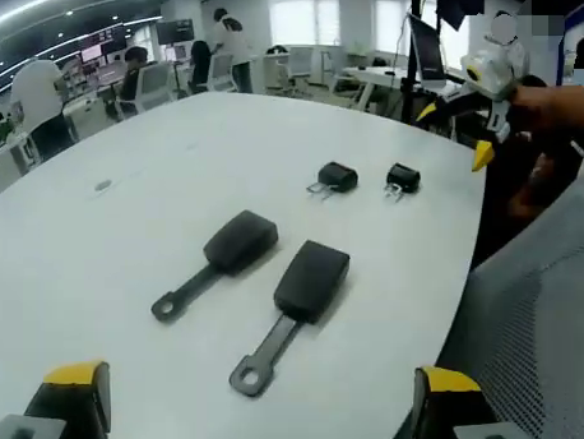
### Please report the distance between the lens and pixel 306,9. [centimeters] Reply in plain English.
The z-distance from the camera to pixel 306,9 is 367.5 centimeters.

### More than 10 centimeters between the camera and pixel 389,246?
Yes.

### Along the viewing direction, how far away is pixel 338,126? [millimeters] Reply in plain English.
Pixel 338,126 has a depth from the camera of 634 millimeters.

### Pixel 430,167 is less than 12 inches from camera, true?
No.

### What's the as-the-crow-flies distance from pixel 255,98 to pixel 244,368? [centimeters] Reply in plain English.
Measured in 3D, the distance from pixel 255,98 to pixel 244,368 is 89.5 centimeters.

